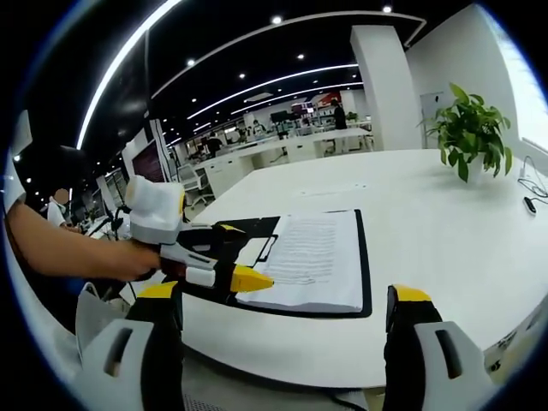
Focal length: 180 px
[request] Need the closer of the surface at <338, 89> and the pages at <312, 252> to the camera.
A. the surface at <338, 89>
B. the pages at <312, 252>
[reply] B
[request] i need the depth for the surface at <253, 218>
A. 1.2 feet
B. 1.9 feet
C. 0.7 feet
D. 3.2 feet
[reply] B
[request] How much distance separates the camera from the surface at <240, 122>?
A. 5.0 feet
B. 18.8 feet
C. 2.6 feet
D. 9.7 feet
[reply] B
